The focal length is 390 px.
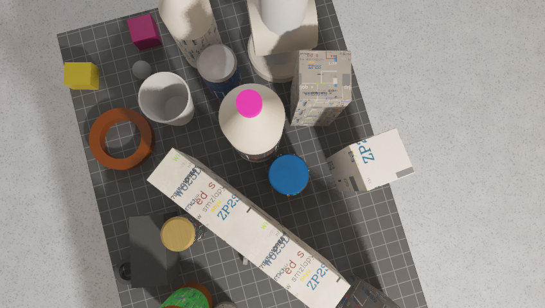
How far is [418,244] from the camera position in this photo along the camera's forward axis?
4.515ft

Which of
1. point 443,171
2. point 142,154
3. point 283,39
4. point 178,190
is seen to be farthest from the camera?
point 443,171

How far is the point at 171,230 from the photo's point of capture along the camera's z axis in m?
0.599

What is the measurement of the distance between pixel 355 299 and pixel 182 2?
0.520m

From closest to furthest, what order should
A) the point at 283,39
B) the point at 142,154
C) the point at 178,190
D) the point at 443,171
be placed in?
the point at 178,190
the point at 283,39
the point at 142,154
the point at 443,171

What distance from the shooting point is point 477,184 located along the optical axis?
139.9cm

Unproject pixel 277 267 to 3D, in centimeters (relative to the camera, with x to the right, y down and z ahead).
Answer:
(0.7, 15.6, 53.6)

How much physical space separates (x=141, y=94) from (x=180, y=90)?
8.7 cm

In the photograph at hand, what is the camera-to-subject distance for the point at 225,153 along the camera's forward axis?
2.449ft

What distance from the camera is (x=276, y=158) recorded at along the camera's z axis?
0.646 metres

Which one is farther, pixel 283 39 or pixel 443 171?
pixel 443 171

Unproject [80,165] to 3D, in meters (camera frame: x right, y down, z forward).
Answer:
(-0.682, 0.042, 1.391)

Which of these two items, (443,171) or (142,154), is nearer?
(142,154)

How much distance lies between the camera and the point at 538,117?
4.677 ft

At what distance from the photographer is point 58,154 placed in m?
1.394

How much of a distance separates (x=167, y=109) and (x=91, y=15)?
3.085 feet

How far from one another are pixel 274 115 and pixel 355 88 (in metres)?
0.324

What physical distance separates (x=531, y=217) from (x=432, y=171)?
1.249 feet

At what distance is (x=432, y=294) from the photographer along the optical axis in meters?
1.360

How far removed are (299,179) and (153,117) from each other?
265 mm

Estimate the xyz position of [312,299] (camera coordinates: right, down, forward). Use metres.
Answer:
(0.054, 0.198, 0.532)

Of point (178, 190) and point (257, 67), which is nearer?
point (178, 190)

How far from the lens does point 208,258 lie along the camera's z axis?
727 millimetres
